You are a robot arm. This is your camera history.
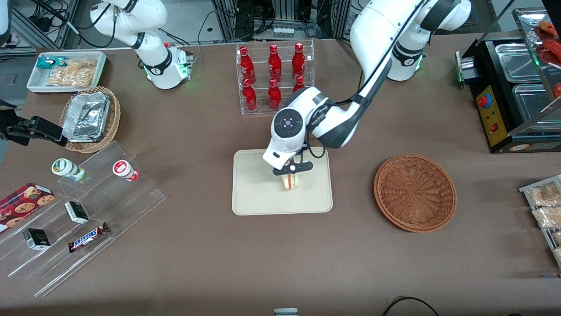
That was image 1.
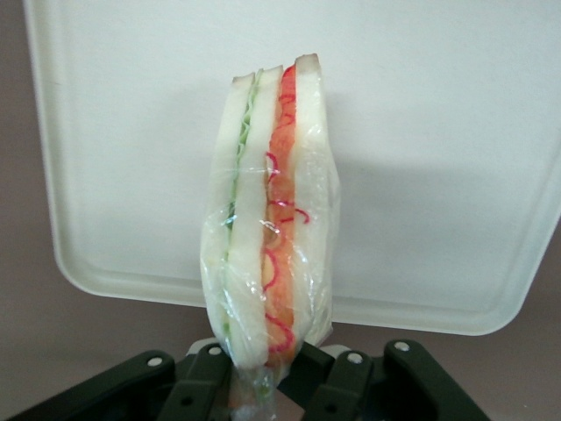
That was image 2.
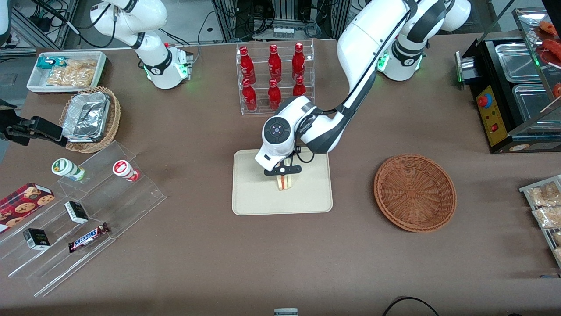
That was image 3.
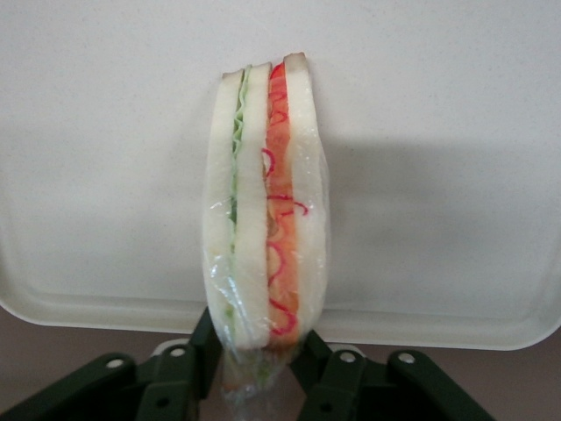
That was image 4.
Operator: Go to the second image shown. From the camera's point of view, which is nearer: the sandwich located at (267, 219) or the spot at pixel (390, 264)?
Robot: the sandwich located at (267, 219)
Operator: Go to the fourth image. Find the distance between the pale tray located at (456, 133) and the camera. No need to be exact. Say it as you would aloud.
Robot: seven inches
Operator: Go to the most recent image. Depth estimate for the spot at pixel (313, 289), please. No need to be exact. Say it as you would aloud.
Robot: four inches
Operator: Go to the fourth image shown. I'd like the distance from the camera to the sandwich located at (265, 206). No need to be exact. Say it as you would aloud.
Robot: five inches
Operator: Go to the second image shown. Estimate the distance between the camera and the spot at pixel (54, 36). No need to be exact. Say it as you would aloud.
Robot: nine inches
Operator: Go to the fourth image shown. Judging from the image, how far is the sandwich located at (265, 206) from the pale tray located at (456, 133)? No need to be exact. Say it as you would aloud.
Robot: five inches
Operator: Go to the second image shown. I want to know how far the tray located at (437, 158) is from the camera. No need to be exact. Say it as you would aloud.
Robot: ten inches
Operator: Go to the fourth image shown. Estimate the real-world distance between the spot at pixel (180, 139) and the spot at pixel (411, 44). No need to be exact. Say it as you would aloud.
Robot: five inches
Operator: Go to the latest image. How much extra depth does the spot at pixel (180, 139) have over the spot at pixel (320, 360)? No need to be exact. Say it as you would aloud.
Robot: three inches
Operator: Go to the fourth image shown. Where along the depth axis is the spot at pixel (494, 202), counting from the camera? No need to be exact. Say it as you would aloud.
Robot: eight inches
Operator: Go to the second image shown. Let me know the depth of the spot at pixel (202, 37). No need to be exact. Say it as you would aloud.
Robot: nine inches
